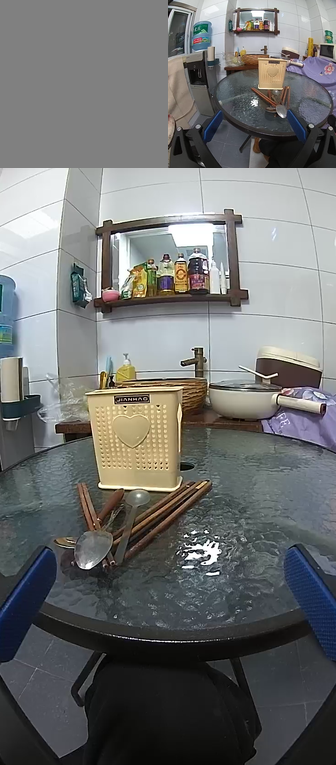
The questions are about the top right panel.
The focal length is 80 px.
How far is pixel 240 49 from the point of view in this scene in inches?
51.16

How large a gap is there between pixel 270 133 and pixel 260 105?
0.131 m

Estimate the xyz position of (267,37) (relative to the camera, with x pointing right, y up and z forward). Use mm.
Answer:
(253, 810, 1179)

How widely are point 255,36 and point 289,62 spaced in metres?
0.752

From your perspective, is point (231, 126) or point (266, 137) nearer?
point (266, 137)

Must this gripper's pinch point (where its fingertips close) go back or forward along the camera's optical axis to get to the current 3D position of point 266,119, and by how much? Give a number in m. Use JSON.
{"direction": "forward", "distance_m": 0.097}

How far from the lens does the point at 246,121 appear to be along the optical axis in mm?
222

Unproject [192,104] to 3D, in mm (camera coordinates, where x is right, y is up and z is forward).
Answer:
(-880, -292, 908)

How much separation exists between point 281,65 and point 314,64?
91.4 centimetres

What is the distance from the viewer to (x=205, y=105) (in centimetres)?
97.0

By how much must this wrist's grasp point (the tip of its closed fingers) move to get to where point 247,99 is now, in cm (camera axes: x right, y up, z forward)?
(-2.5, -2.7, 20.2)

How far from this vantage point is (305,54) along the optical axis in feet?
3.849

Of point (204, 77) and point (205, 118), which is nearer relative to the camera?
point (204, 77)

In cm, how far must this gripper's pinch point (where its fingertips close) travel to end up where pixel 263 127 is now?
11.1

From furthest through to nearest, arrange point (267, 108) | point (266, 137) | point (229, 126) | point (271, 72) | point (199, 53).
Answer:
point (229, 126)
point (199, 53)
point (271, 72)
point (267, 108)
point (266, 137)

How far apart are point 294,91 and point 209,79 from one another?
0.935 m

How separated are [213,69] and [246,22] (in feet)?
3.092

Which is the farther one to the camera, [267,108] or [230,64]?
[230,64]

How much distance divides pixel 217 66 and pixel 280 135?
1117 millimetres

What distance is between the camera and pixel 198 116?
3.313 feet

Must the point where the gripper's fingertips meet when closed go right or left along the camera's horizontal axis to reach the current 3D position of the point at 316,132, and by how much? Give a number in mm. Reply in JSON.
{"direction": "right", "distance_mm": 57}

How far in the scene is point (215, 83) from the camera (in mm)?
1076

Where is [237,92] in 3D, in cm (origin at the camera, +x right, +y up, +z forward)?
(-7.0, -4.3, 38.7)

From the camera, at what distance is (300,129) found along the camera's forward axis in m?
0.062

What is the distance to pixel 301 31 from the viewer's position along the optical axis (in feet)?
3.388

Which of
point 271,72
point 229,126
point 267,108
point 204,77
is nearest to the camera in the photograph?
point 267,108

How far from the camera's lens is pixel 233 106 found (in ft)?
0.938
